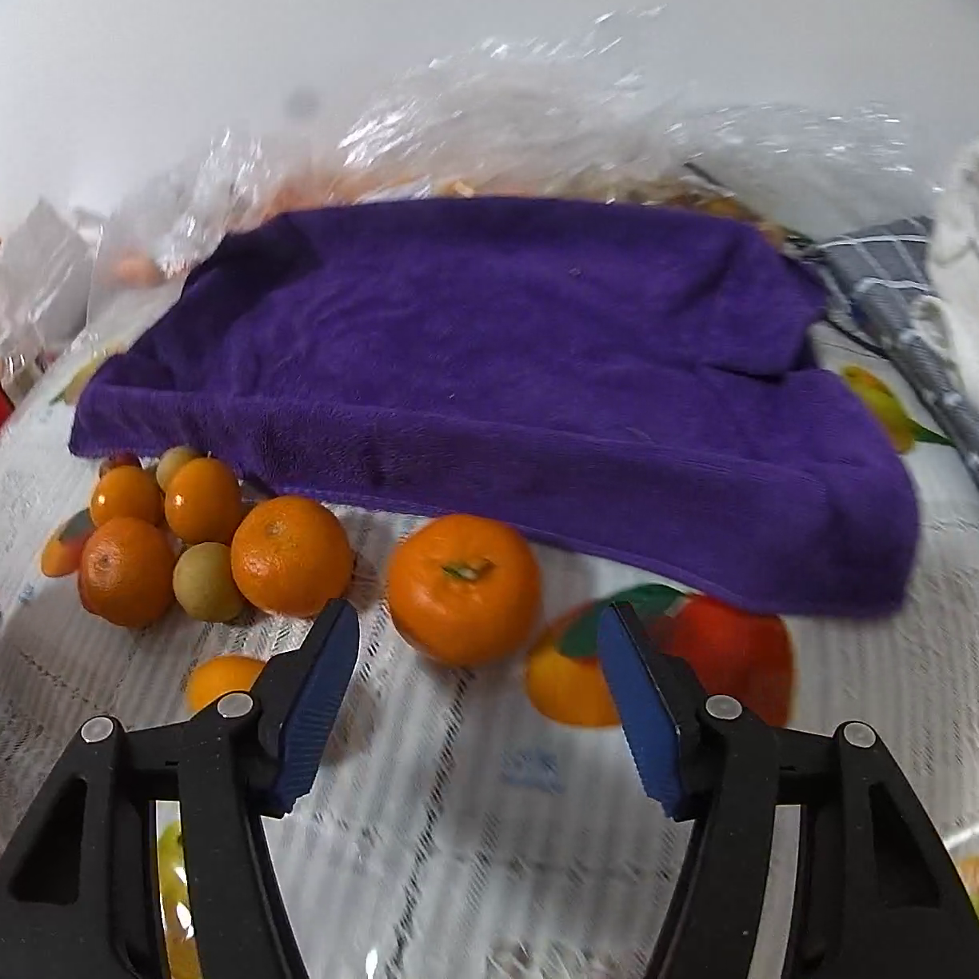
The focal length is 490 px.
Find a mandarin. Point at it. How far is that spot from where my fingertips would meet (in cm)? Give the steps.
Where the fingertips would meet: at (481, 619), depth ≈ 12.9 cm
Mandarin: at (464, 589), depth ≈ 11.8 cm
Forward = object depth - fingertip depth = 11.8 - 12.9 = -1.1 cm
Right of the fingertips ≈ -0.4 cm
Down from the fingertips ≈ -1.1 cm
Distance = √(forward² + right² + down²) = √((-1.1)² + (-0.4)² + (-1.1)²) = 1.6 cm
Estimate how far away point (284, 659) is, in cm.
8.6
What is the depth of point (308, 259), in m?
0.30
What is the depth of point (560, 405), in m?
0.19
